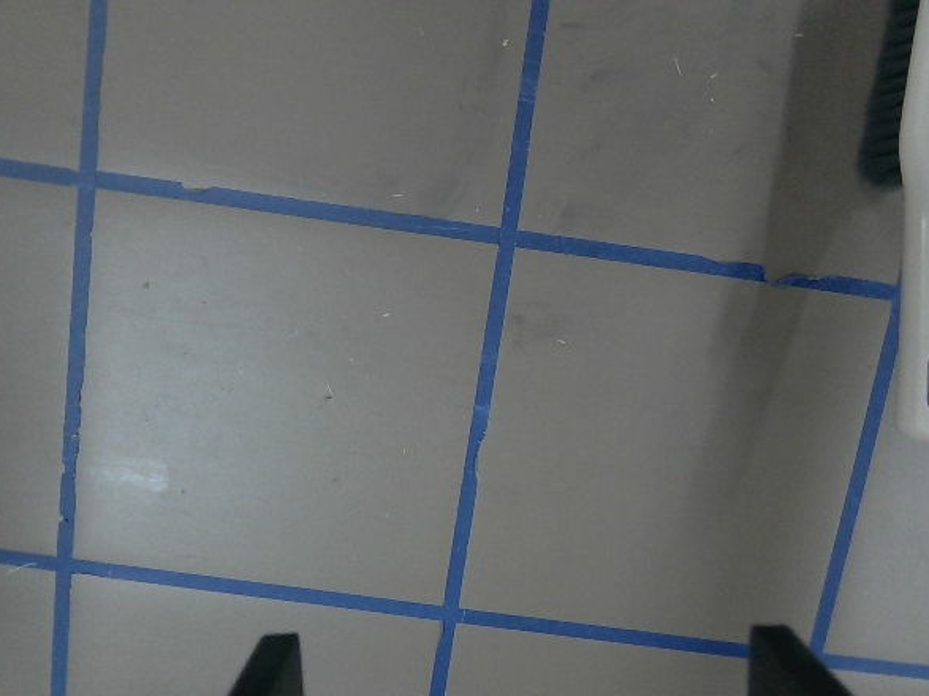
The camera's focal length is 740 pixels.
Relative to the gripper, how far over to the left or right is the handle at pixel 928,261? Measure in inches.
right 8.5 inches

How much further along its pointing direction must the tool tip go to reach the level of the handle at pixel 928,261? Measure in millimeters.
216 millimeters

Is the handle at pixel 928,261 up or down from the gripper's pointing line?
up

